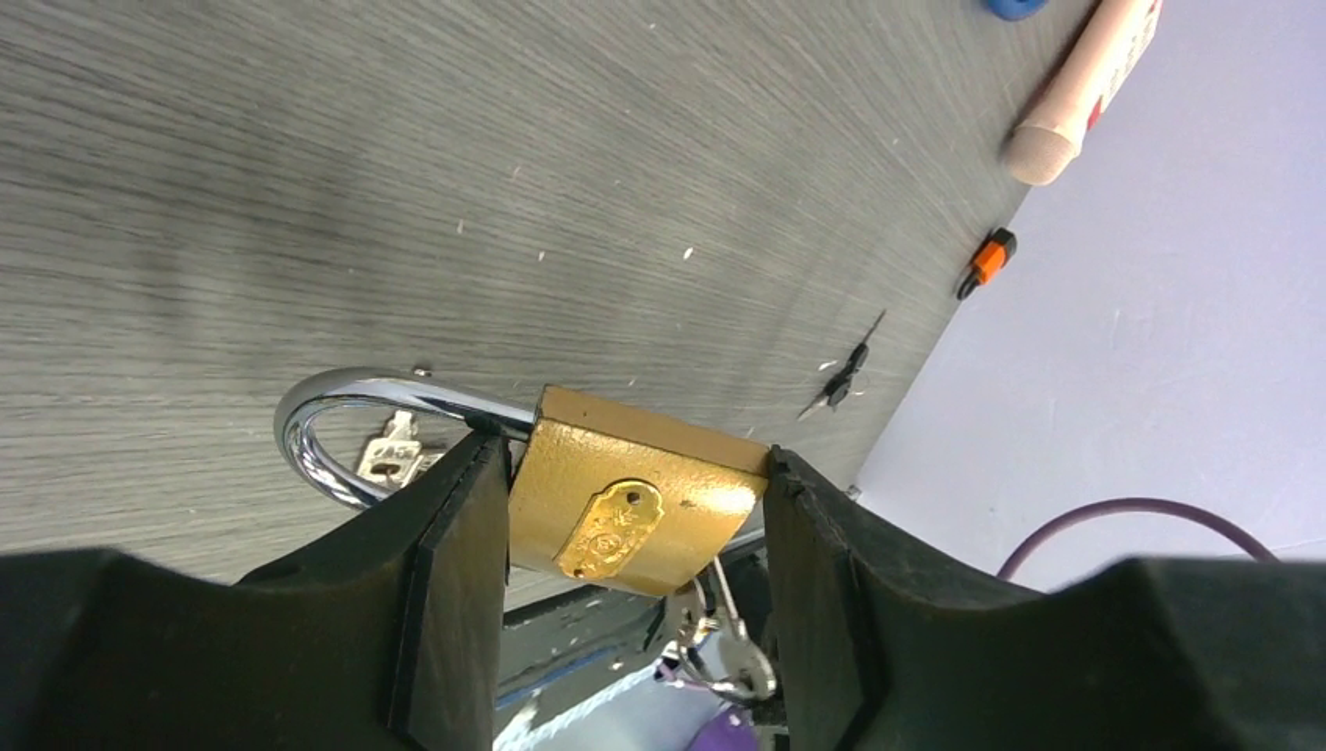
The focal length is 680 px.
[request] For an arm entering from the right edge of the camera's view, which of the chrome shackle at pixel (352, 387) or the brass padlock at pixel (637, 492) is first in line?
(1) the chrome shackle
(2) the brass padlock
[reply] 2
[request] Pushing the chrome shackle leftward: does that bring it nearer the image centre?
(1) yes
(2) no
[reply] 2
